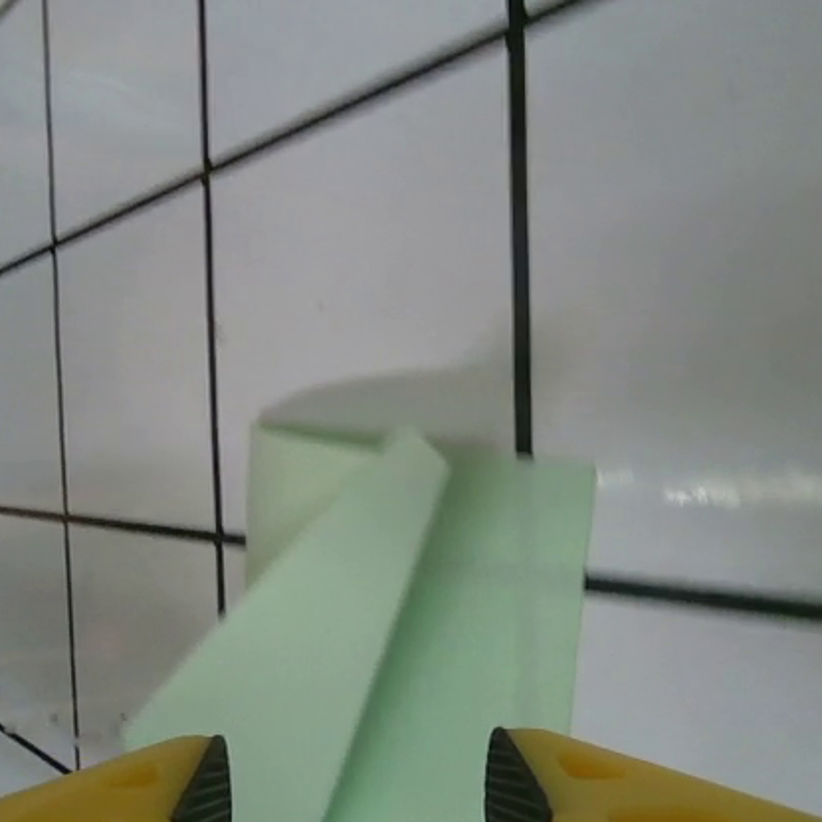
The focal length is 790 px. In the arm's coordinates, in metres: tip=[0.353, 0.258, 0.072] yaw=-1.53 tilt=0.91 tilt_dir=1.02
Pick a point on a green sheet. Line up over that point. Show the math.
Green sheet: pixel (407, 622)
Spot straight below the gripper: (614, 679)
Error right in the image ≈ -0.048 m
Error up in the image ≈ 0.004 m
Image right, in the arm's axes = (cos(yaw), sin(yaw)) = (cos(-1.53), sin(-1.53)) = (0.041, -0.999)
Image up, in the arm's axes = (-sin(yaw), cos(yaw)) = (0.999, 0.041)
Move = error right × image right + error up × image up = -0.048 × (0.041, -0.999) + 0.004 × (0.999, 0.041) = (0.002, 0.048) m
Goal = tip + move = (0.353, 0.258) + (0.002, 0.048) = (0.355, 0.306) m
Length of the move = √(0.002² + 0.048²) = 0.048 m
Lined up before the move (within 0.02 m)? 0.048 ≥ 0.02, so no
